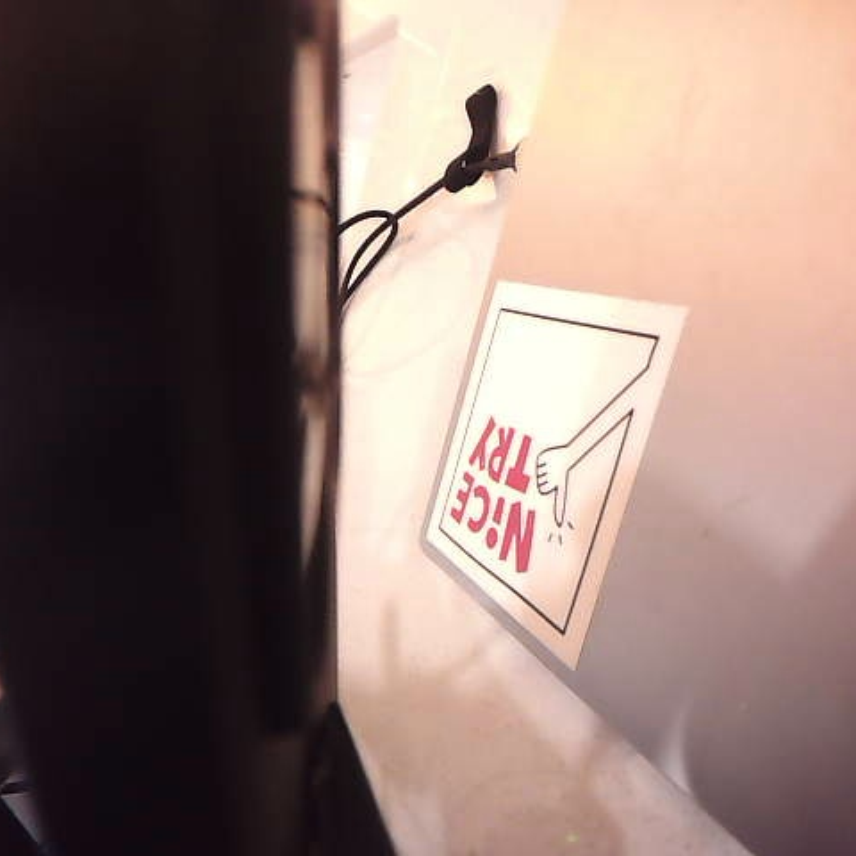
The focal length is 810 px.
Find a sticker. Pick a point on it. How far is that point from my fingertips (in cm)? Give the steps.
Where the fingertips would meet: pixel (285, 741), depth ≈ 9.6 cm
Sticker: pixel (557, 471), depth ≈ 21.9 cm
Ahead = object depth - fingertip depth = 21.9 - 9.6 = 12.3 cm
Right of the fingertips ≈ 6.2 cm
Down from the fingertips ≈ -2.5 cm
Straight-line distance = √(ahead² + right² + down²) = √(12.3² + 6.2² + (-2.5)²) = 14.0 cm
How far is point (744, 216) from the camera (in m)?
0.174
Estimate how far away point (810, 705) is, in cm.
14.1
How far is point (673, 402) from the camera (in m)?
0.184
